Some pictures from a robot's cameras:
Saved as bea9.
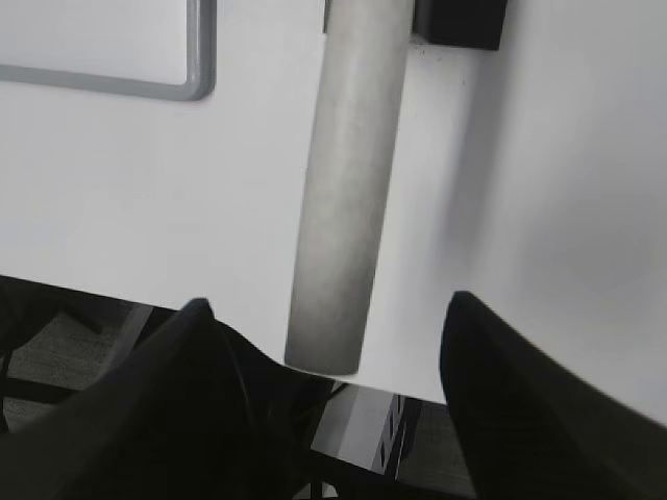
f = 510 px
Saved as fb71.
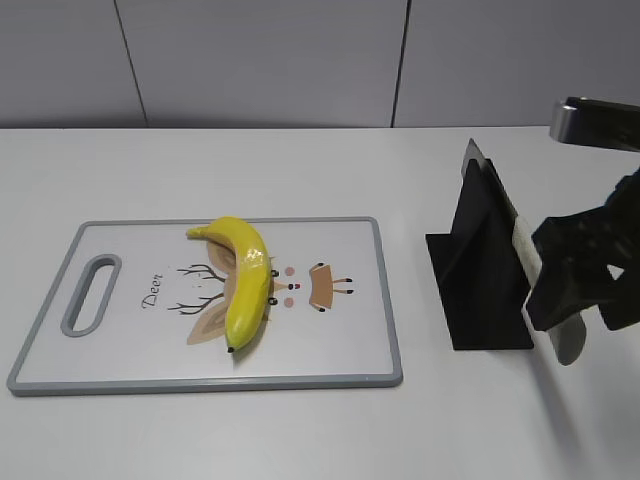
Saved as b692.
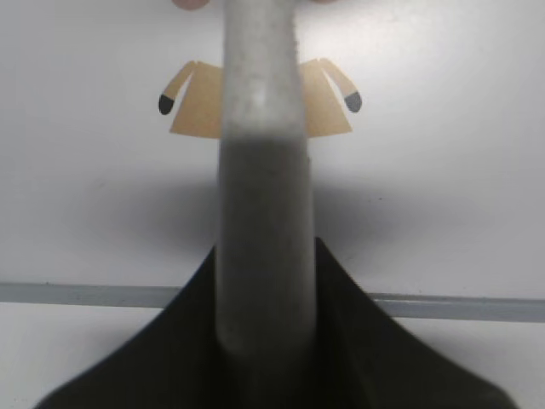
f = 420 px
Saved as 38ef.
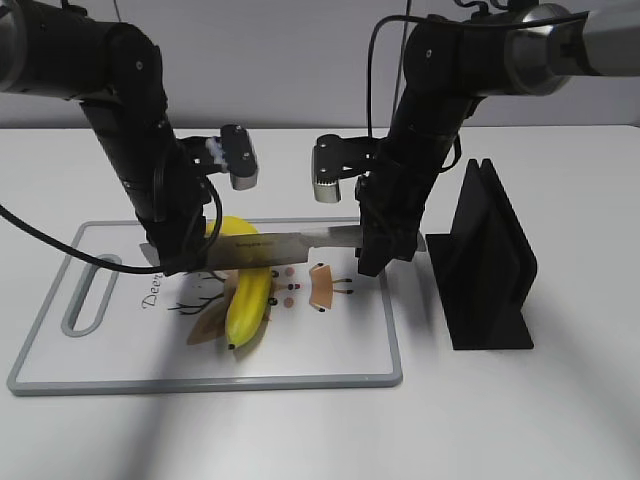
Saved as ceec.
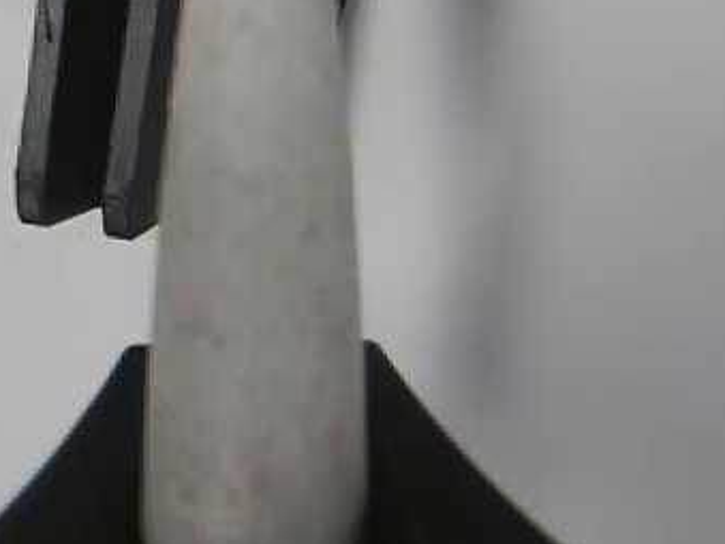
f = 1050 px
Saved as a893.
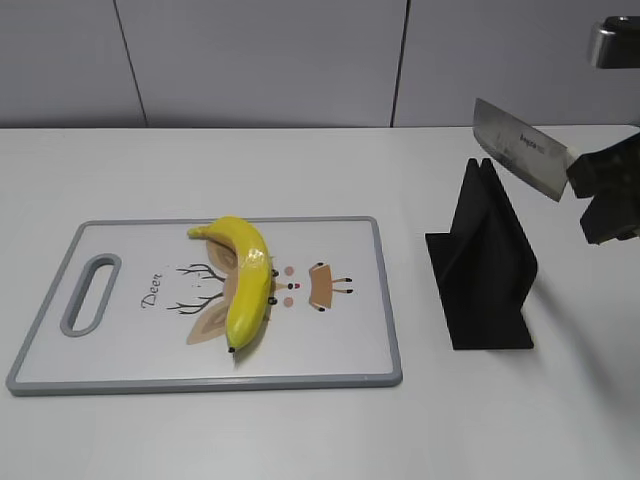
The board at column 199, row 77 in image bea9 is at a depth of 254 millimeters.
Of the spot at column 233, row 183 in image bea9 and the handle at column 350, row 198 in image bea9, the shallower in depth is the handle at column 350, row 198 in image bea9.
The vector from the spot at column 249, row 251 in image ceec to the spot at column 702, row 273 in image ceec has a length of 234 millimeters.
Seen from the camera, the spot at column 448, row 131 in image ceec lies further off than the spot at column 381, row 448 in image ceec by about 196 millimeters.
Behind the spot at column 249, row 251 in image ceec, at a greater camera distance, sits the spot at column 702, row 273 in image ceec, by 211 millimeters.
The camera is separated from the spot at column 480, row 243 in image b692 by 136 millimeters.
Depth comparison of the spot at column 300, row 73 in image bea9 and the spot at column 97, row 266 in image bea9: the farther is the spot at column 97, row 266 in image bea9.
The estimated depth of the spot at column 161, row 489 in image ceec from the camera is 86 millimeters.
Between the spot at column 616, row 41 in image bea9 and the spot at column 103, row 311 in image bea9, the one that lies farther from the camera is the spot at column 103, row 311 in image bea9.
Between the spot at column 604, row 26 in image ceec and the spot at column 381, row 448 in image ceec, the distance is 218 millimeters.
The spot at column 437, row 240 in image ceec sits 294 millimeters from the camera.
